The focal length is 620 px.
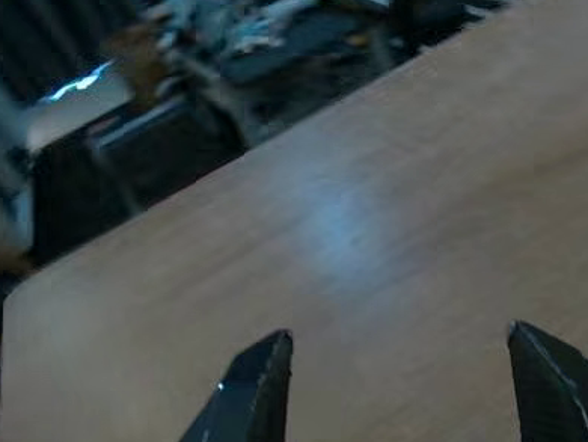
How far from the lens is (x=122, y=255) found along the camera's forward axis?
41.0 centimetres

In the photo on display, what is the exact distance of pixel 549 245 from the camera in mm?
252

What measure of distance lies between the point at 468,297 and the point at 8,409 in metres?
0.242

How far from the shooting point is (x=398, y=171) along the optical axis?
352mm

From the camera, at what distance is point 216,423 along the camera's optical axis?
79 mm

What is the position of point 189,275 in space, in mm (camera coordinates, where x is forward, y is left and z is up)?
(354, 59, -32)

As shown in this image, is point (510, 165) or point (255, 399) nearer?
point (255, 399)

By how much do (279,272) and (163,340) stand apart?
0.223 feet

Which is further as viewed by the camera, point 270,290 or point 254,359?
point 270,290

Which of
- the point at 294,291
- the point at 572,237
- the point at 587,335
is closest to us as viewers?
the point at 587,335

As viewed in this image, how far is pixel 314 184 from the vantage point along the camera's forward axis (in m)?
0.379

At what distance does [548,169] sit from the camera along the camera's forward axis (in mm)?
295

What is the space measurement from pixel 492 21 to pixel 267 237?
26.3 cm

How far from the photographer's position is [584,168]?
0.284 metres

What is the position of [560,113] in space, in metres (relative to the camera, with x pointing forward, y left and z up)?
(0.330, -0.146, 0.058)

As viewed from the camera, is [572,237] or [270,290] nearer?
[572,237]

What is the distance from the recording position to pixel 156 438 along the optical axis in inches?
10.17

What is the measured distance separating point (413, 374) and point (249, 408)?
0.515 ft

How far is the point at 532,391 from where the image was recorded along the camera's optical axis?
0.299 feet

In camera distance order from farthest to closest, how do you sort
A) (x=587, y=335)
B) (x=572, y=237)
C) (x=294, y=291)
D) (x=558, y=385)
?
(x=294, y=291)
(x=572, y=237)
(x=587, y=335)
(x=558, y=385)

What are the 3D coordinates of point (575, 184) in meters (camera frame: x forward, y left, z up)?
(0.276, -0.130, 0.017)

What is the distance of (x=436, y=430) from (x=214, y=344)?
0.126 meters

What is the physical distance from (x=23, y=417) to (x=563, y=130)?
0.314 m
